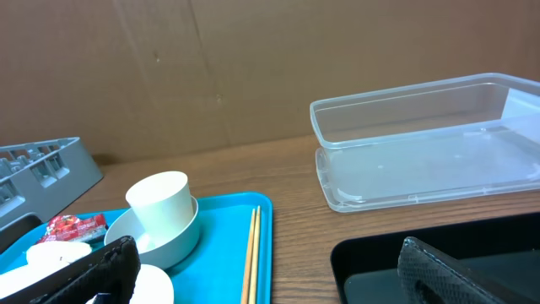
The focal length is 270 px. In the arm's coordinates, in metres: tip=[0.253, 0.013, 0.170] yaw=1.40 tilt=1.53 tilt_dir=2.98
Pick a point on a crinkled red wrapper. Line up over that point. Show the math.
Crinkled red wrapper: pixel (68, 228)
Spot straight below the gripper: below the image
Offset right in the image ≈ -0.337 m
Offset up in the image ≈ 0.239 m
Image right, in the arm's axes = (cos(yaw), sin(yaw)) = (cos(1.40), sin(1.40)) = (0.170, 0.985)
Image up, in the arm's axes = (-sin(yaw), cos(yaw)) = (-0.985, 0.170)
Move = offset right * image right + offset up * image up = -0.337 * (0.170, 0.985) + 0.239 * (-0.985, 0.170) = (-0.293, -0.291) m
Target = tip + move = (0.253, 0.013) + (-0.293, -0.291) = (-0.040, -0.278) m
Distance to move = sqrt((-0.293)^2 + (-0.291)^2) = 0.413 m
Lined up before the move (within 0.02 m)? 0.413 >= 0.02, so no
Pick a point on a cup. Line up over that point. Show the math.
Cup: pixel (158, 197)
Spot straight below the gripper: below the image
Offset right in the image ≈ -0.161 m
Offset up in the image ≈ 0.208 m
Image right, in the arm's axes = (cos(yaw), sin(yaw)) = (cos(1.40), sin(1.40)) = (0.170, 0.985)
Image up, in the arm's axes = (-sin(yaw), cos(yaw)) = (-0.985, 0.170)
Move = offset right * image right + offset up * image up = -0.161 * (0.170, 0.985) + 0.208 * (-0.985, 0.170) = (-0.232, -0.123) m
Target = tip + move = (0.253, 0.013) + (-0.232, -0.123) = (0.021, -0.110) m
Distance to move = sqrt((-0.232)^2 + (-0.123)^2) = 0.263 m
Lined up before the move (within 0.02 m)? 0.263 >= 0.02, so no
